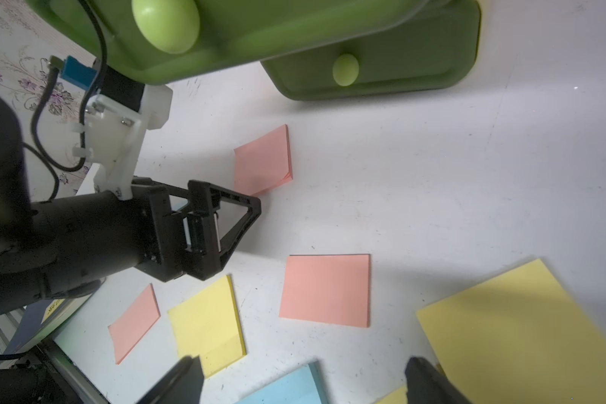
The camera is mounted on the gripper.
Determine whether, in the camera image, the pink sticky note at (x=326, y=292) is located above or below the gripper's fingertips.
In the camera image, the pink sticky note at (x=326, y=292) is above the gripper's fingertips.
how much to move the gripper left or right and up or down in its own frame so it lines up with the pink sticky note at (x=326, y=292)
It's 0.9 inches right and 2.0 inches down in the gripper's frame.
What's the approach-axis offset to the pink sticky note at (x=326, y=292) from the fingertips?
Estimated 4.0 inches.
